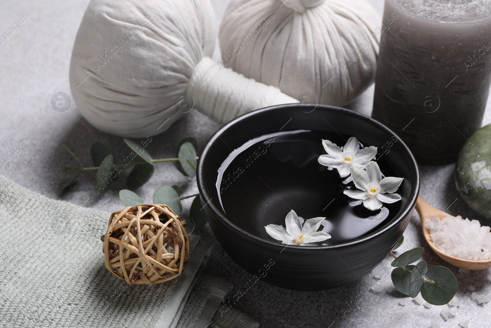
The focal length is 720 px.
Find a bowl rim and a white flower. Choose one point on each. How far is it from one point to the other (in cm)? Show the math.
Bowl rim: pixel (276, 244), depth ≈ 36.8 cm
White flower: pixel (298, 231), depth ≈ 40.2 cm
Gap in the image plane ≈ 1.4 cm
Depth gap = 40.2 - 36.8 = 3.4 cm
Straight-line distance = √(gap in the image plane² + depth gap²) = √(1.4² + 3.4²) = 3.7 cm
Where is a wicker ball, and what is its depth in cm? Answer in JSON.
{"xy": [146, 244], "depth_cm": 39.0}
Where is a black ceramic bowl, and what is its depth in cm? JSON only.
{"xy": [307, 257], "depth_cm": 36.8}
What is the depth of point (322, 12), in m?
0.519
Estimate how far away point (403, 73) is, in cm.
48.4
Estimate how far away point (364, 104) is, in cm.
57.6
